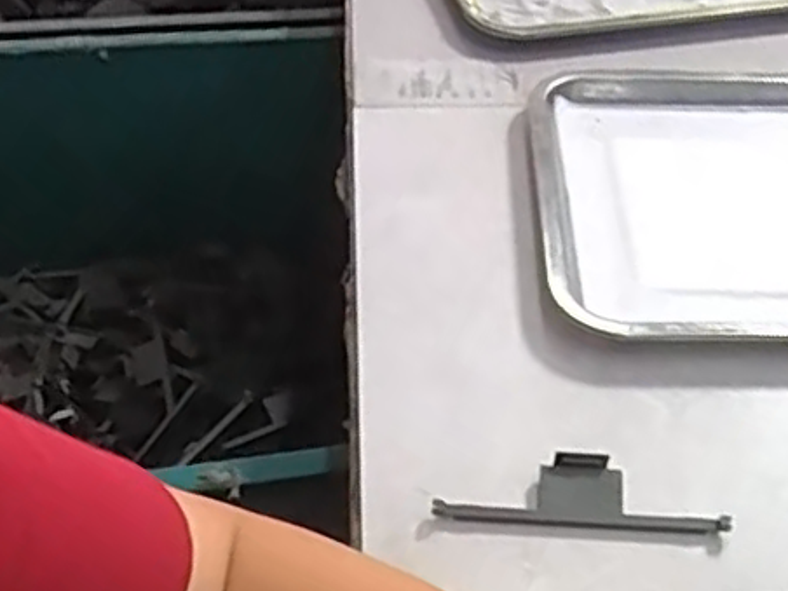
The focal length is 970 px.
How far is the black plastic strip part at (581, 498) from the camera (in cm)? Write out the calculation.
Edges: (433, 500), (731, 517)
Real size ~ 14.3 cm
Size in the image = sqrt((731 - 433)**2 + (517 - 500)**2) = 298 px
Distance from the camera = focal length * real size / size in the image = 970 * 14.3 / 298 = 46.5 cm
